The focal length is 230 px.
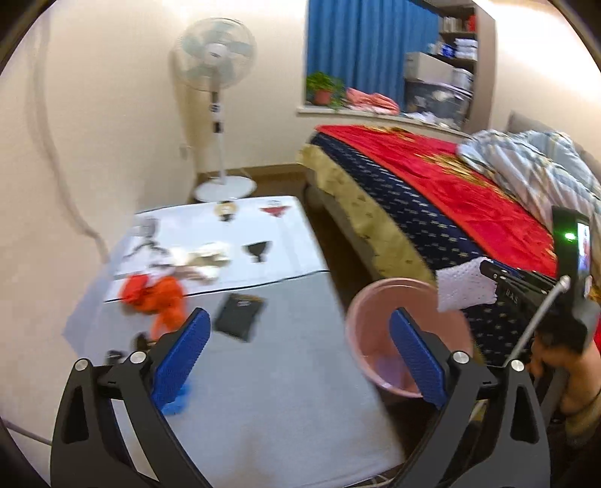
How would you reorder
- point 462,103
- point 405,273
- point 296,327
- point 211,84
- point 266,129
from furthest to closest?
1. point 462,103
2. point 266,129
3. point 211,84
4. point 405,273
5. point 296,327

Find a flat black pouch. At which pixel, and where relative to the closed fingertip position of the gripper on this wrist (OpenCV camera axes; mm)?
(240, 315), offset (-99, 82, 230)

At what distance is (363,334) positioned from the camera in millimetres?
511

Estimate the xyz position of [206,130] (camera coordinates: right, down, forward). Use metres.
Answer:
(-0.634, -0.770, 1.321)

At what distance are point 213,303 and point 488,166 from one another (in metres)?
1.049

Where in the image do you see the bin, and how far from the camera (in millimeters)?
[376, 360], 537 millimeters

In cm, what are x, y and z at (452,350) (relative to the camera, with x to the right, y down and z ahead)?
(29.6, 20.7, 34.7)

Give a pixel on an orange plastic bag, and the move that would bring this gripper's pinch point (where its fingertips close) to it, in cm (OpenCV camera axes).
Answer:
(162, 297), offset (-23.3, 5.2, 20.1)

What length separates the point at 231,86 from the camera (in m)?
1.179

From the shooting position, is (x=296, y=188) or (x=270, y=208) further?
(x=296, y=188)

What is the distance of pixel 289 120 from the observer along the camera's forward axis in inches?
57.02

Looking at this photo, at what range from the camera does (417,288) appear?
1.438ft

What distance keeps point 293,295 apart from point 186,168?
3.949ft

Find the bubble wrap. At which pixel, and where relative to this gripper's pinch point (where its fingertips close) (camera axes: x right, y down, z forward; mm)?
(464, 287), offset (209, 20, 109)

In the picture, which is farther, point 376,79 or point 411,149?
point 376,79

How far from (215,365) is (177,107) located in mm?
1269

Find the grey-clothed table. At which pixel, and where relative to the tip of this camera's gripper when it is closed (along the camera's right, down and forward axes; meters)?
[286,394], offset (-0.020, 0.165, 0.132)

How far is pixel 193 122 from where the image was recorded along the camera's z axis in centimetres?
125.7

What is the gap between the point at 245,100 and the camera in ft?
4.157

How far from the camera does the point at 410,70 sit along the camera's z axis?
170.4cm

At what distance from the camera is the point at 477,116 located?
5.347 ft

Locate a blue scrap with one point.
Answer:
(177, 398)

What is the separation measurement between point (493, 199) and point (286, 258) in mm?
603
